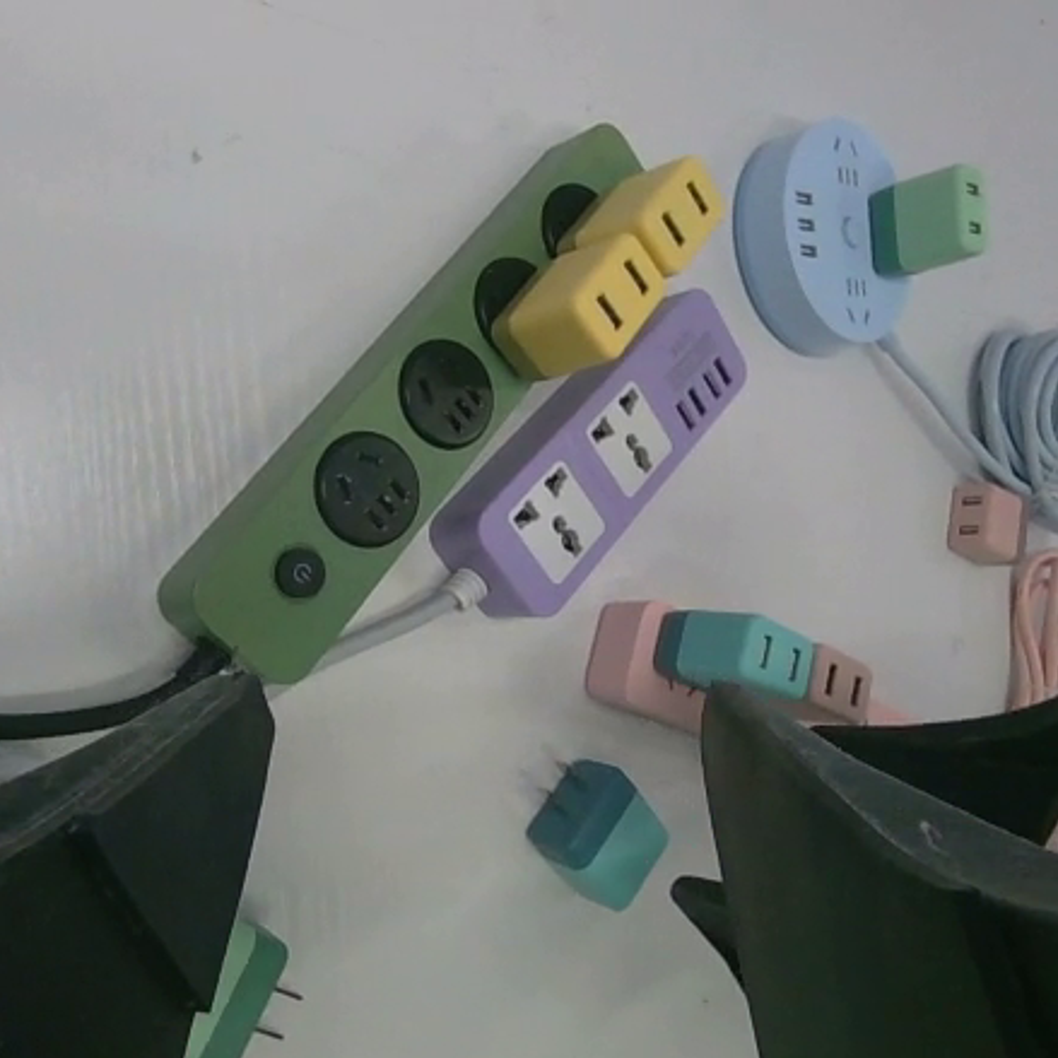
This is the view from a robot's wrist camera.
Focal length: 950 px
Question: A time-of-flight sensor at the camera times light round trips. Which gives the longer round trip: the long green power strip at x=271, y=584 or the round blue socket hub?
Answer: the round blue socket hub

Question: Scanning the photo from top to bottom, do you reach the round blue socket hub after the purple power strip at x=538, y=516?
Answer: no

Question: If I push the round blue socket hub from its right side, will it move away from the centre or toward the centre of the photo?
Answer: toward the centre

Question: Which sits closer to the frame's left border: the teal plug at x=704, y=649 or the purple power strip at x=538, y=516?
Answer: the purple power strip

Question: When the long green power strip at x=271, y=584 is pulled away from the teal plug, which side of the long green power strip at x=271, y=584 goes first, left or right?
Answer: left

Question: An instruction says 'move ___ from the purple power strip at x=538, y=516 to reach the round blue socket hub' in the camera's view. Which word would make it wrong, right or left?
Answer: left

